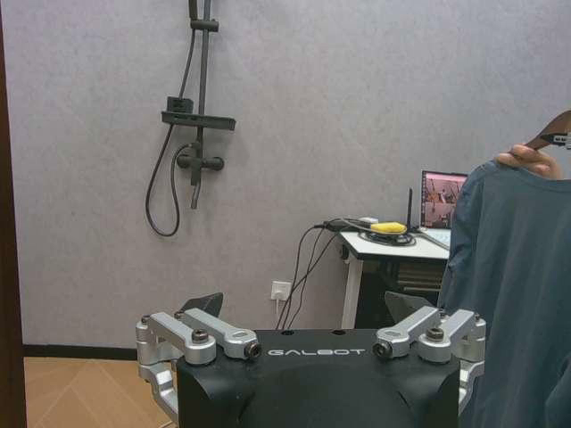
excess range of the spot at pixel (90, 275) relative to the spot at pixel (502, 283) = 3 ft
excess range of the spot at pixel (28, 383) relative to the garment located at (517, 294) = 3 ft
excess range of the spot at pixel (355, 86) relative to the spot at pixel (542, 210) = 3 ft
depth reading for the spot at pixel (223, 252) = 5 ft
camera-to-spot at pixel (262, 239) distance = 5 ft
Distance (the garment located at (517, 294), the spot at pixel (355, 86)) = 4 ft
